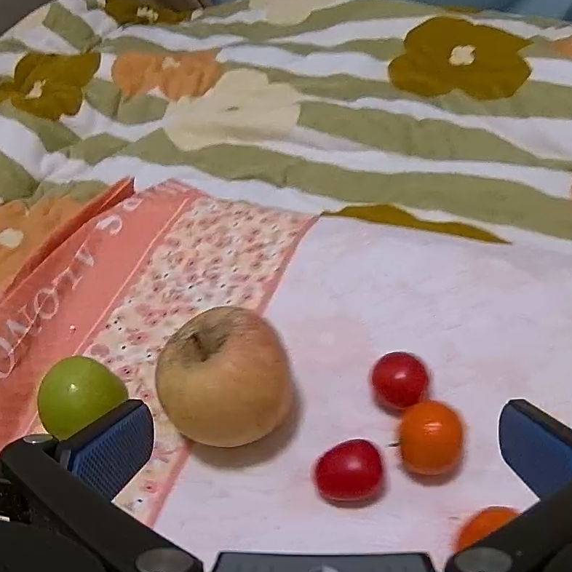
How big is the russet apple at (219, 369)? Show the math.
Actual size ~ 7.0 cm
Endpoints: (197, 315), (249, 443)
Size in pixels = sqrt((249 - 197)**2 + (443 - 315)**2) = 138 px
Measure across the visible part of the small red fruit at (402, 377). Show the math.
Actual size ~ 3.0 cm
Endpoints: (375, 391), (425, 366)
Size in pixels = sqrt((425 - 375)**2 + (391 - 366)**2) = 56 px
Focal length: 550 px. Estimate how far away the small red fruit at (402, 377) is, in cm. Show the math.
Depth = focal length * actual size / size in pixels = 550 * 3.0 / 56 = 29.5 cm
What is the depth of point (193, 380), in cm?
25.0
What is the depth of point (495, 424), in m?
0.275
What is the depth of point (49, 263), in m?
0.367
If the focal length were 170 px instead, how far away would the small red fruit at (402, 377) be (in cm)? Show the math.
Depth = focal length * actual size / size in pixels = 170 * 3.0 / 56 = 9.1 cm
